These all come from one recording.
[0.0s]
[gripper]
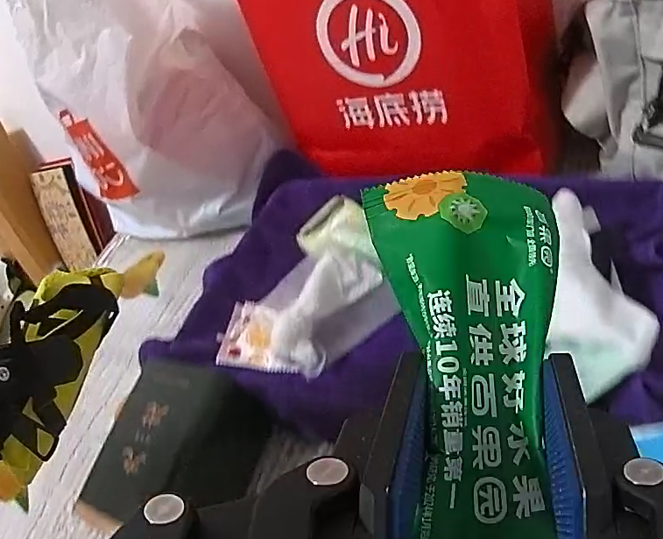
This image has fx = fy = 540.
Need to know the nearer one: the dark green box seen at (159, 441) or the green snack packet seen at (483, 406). The green snack packet
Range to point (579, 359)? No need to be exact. 24 cm
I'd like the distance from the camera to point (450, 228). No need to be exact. 12 cm
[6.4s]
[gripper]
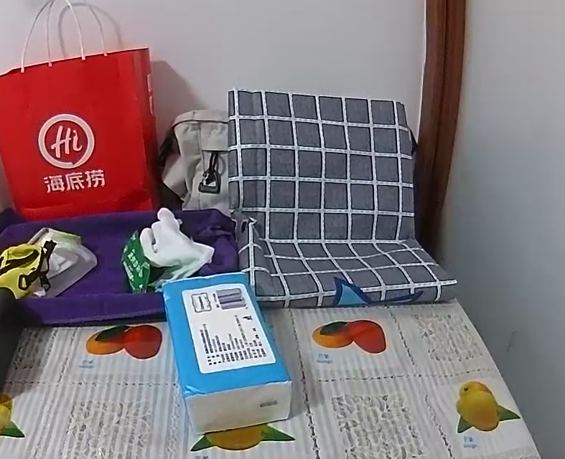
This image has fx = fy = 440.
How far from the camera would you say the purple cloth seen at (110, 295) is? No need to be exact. 45 cm
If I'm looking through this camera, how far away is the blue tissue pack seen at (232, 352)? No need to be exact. 36 cm
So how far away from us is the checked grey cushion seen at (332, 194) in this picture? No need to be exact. 62 cm
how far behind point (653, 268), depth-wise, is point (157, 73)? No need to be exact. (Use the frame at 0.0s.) 15 cm
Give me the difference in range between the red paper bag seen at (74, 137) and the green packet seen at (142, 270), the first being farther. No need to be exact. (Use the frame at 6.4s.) 8 cm
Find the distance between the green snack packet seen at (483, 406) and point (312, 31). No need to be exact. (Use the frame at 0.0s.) 36 cm
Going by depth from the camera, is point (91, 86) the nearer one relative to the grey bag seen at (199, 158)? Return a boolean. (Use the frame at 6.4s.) True
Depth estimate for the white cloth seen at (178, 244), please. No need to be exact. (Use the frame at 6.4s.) 50 cm
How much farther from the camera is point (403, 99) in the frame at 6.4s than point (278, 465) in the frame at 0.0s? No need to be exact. 46 cm
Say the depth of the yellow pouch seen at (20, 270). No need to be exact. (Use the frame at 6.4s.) 47 cm
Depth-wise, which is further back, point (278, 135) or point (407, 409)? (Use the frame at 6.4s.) Point (278, 135)
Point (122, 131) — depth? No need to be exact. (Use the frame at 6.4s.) 59 cm
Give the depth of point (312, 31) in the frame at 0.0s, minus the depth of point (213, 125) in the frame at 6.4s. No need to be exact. -24 cm
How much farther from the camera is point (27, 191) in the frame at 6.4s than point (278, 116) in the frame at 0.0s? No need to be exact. 9 cm
